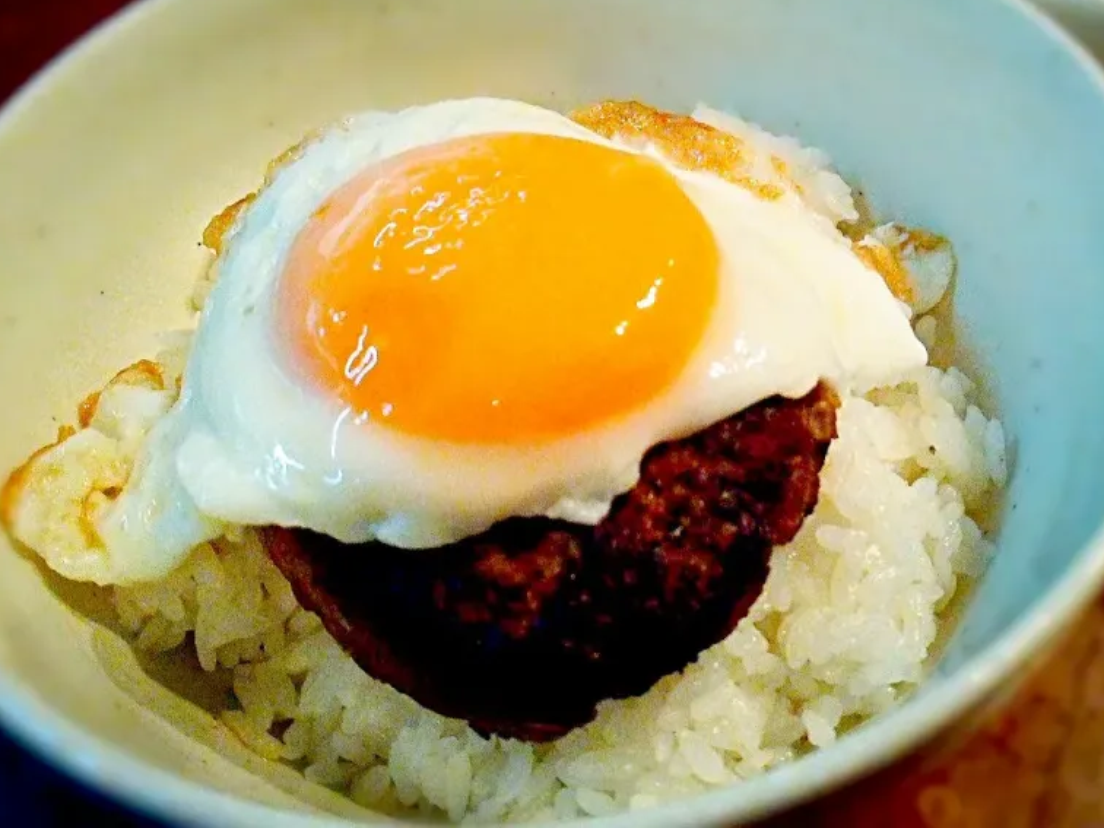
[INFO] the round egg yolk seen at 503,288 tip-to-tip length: 4.3 centimeters.
